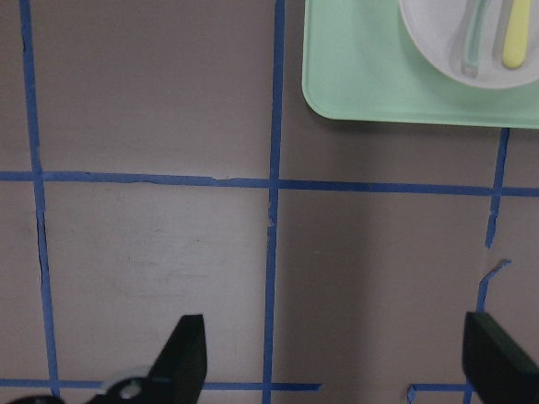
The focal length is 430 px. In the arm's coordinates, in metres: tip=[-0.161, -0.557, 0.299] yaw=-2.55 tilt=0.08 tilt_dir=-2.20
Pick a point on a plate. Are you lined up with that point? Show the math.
Plate: pixel (435, 22)
Going straight down, the gripper lands at: (298, 205)
Gap right in the image: about 0.138 m
Gap up in the image: about 0.180 m
Image right, in the arm's axes = (cos(yaw), sin(yaw)) = (cos(-2.55), sin(-2.55)) = (-0.830, -0.558)
Image up, in the arm's axes = (-sin(yaw), cos(yaw)) = (0.558, -0.830)
Move = gap right * image right + gap up * image up = 0.138 * (-0.830, -0.558) + 0.180 * (0.558, -0.830) = (-0.014, -0.226) m
Goal = tip + move = (-0.161, -0.557) + (-0.014, -0.226) = (-0.175, -0.783) m
Length of the move = sqrt((-0.014)^2 + (-0.226)^2) = 0.226 m
Lined up (within 0.02 m)? 0.226 >= 0.02, so no
